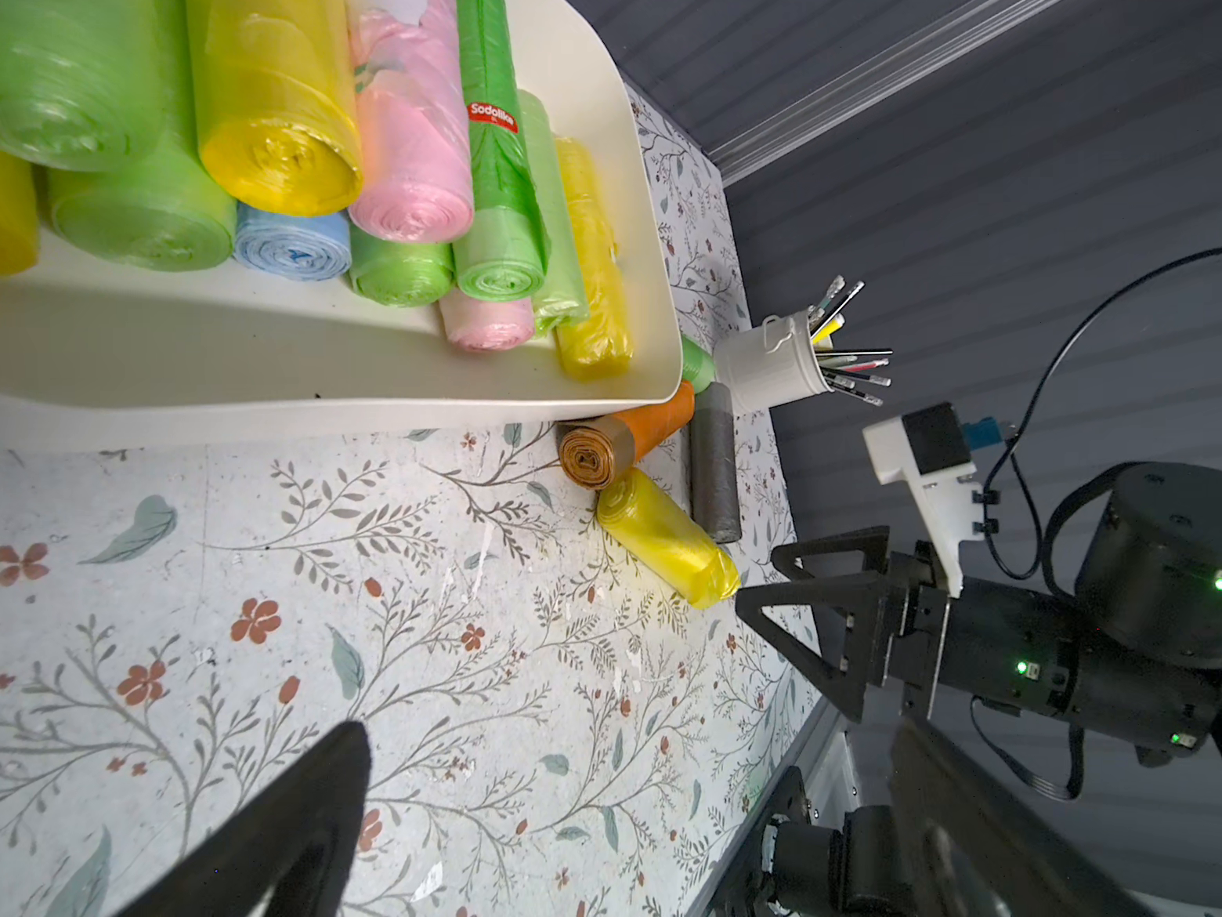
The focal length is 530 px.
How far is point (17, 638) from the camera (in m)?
0.16
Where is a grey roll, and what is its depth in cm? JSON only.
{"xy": [713, 425], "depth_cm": 51.1}
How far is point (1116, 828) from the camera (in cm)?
58.6
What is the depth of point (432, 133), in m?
0.20
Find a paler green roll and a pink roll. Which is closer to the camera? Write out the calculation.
Paler green roll: at (149, 213), depth ≈ 16.8 cm
Pink roll: at (482, 327), depth ≈ 28.5 cm
Compare the depths: 16.8 < 28.5
Answer: paler green roll
